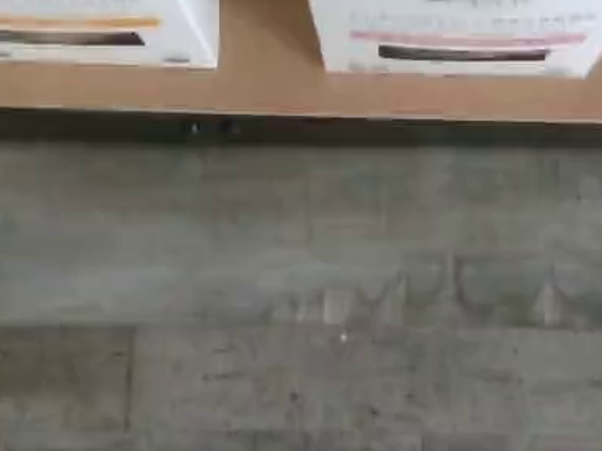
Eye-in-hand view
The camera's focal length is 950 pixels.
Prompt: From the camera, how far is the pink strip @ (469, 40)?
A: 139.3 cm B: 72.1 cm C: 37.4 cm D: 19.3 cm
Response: C

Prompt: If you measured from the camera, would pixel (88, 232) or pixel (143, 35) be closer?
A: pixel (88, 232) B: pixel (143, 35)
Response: B

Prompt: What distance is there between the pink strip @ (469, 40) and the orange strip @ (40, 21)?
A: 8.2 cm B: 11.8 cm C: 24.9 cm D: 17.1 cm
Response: D

